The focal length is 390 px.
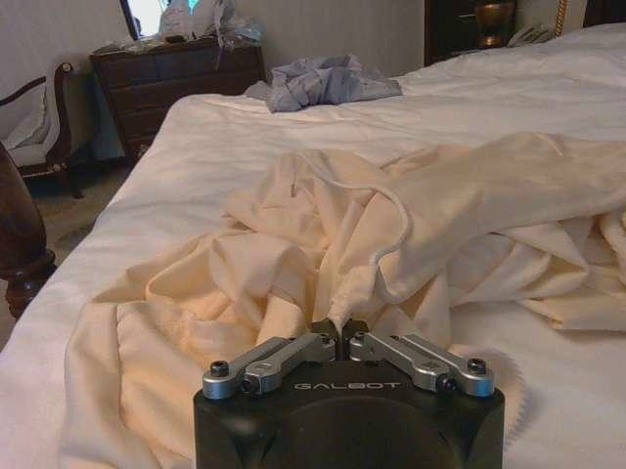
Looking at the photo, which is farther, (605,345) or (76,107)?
(76,107)

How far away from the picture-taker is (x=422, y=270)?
0.23m

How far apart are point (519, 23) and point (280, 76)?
2097 mm

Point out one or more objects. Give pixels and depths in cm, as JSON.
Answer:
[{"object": "shirt", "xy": [411, 216], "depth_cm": 23.4}]

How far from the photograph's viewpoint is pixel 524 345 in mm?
232

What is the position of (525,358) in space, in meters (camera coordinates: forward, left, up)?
(0.223, -0.124, -0.069)

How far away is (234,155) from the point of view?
645 mm

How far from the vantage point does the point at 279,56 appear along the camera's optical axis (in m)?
3.33

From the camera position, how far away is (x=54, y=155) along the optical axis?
2.56 metres

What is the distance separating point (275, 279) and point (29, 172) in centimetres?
300.3

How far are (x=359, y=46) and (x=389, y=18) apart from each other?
1.178 feet

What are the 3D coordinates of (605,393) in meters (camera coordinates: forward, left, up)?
(0.198, -0.152, -0.080)

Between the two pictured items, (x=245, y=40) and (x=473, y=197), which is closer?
(x=473, y=197)

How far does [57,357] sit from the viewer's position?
24.4 cm

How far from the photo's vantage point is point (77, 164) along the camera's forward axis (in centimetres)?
326.9

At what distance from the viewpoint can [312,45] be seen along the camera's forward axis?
3.36 metres

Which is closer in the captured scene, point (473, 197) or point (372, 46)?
point (473, 197)

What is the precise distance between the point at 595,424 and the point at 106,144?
3750mm
